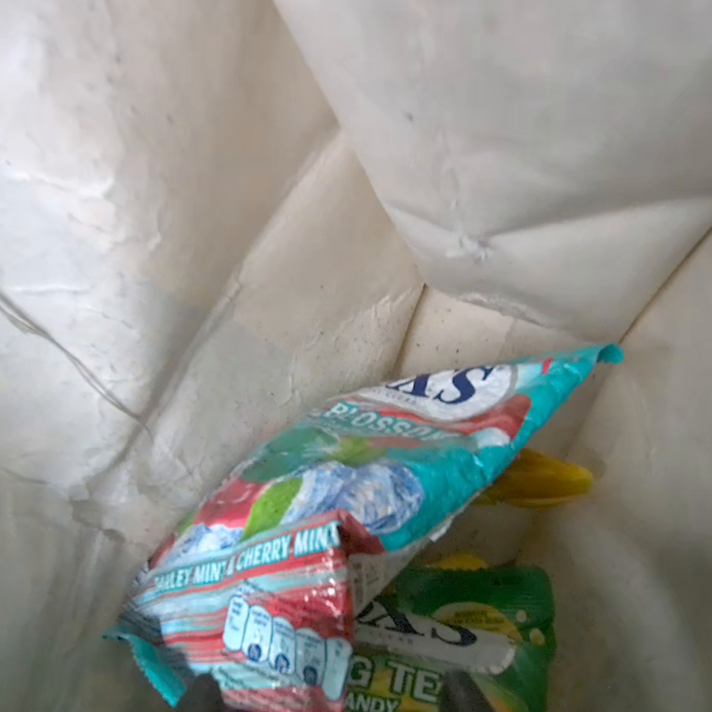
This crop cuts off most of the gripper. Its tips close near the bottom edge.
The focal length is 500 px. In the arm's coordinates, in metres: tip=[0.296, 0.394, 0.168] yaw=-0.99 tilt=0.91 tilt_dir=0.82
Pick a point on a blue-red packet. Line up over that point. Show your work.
Blue-red packet: pixel (335, 508)
Spot straight below the gripper: (349, 693)
Offset right in the picture ≈ -0.001 m
Offset up in the picture ≈ 0.038 m
Picture right, in the arm's axes = (cos(yaw), sin(yaw)) = (cos(-0.99), sin(-0.99)) = (0.549, -0.836)
Picture up, in the arm's axes = (-sin(yaw), cos(yaw)) = (0.836, 0.549)
Move = offset right · picture right + offset up · picture up = -0.001 · (0.549, -0.836) + 0.038 · (0.836, 0.549) = (0.031, 0.022) m
Goal = tip + move = (0.296, 0.394) + (0.031, 0.022) = (0.327, 0.416) m
Distance to move = √(0.031² + 0.022²) = 0.038 m
Lined up to begin with (within 0.02 m)? 0.038 ≥ 0.02, so no
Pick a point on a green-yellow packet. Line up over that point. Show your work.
Green-yellow packet: pixel (464, 639)
Spot straight below the gripper: (349, 693)
Offset right in the picture ≈ 0.022 m
Offset up in the picture ≈ 0.010 m
Picture right, in the arm's axes = (cos(yaw), sin(yaw)) = (cos(-0.99), sin(-0.99)) = (0.549, -0.836)
Picture up, in the arm's axes = (-sin(yaw), cos(yaw)) = (0.836, 0.549)
Move = offset right · picture right + offset up · picture up = 0.022 · (0.549, -0.836) + 0.010 · (0.836, 0.549) = (0.020, -0.013) m
Goal = tip + move = (0.296, 0.394) + (0.020, -0.013) = (0.316, 0.381) m
Distance to move = √(0.020² + (-0.013)²) = 0.024 m
Lined up to begin with (within 0.02 m)? 0.024 ≥ 0.02, so no
